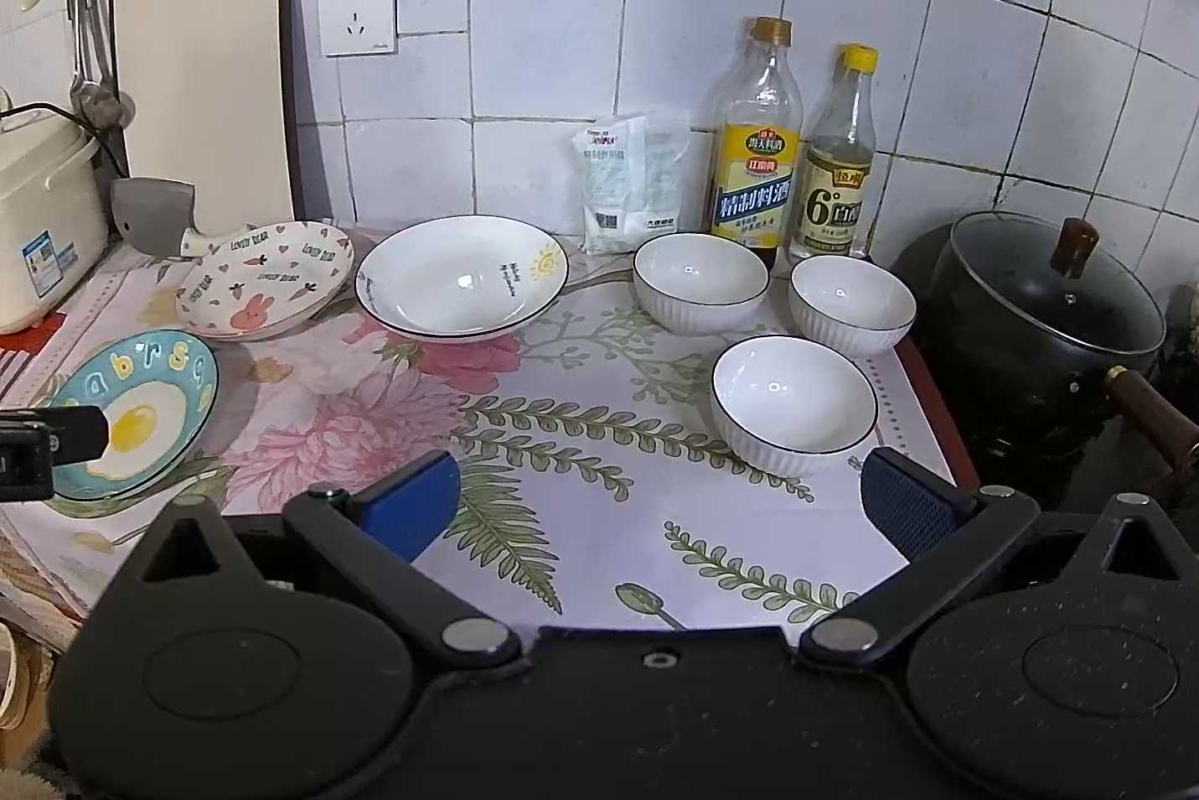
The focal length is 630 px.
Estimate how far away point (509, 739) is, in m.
0.044
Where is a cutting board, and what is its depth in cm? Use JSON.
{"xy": [202, 52], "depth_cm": 50.8}
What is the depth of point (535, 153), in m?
0.648
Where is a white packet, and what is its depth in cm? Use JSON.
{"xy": [630, 158], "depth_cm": 62.0}
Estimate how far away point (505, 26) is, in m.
0.563
